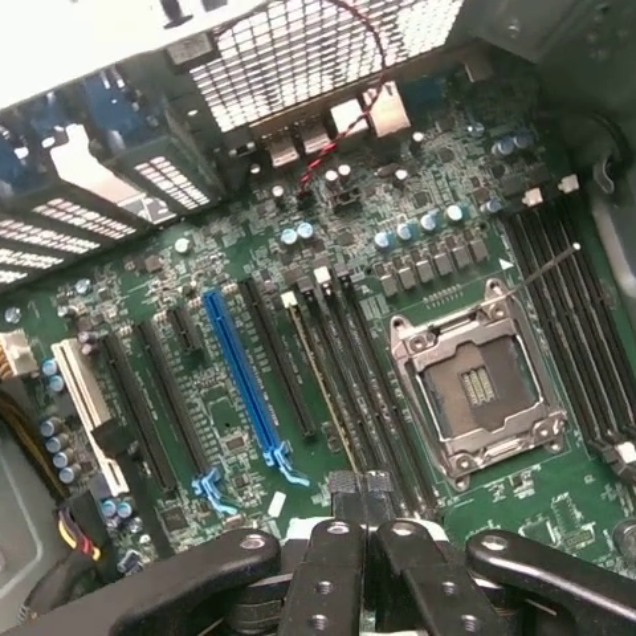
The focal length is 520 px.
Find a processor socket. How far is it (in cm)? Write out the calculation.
Pixel: (476, 380)
Endpoints: (451, 314), (505, 457)
Size in pixels = √((505 - 451)² + (457 - 314)²) = 153 px
Real size ≈ 8.4 cm
Distance = focal length × real size / size in pixels = 520 × 8.4 / 153 = 28.5 cm
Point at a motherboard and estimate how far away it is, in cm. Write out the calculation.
Pixel: (319, 337)
Endpoints: (101, 507), (617, 295)
Size in pixels = √((617 - 101)² + (507 - 295)²) = 558 px
Real size ≈ 30.8 cm
Distance = focal length × real size / size in pixels = 520 × 30.8 / 558 = 28.7 cm
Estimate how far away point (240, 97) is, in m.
0.219
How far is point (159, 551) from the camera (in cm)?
28.3
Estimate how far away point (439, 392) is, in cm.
28.6
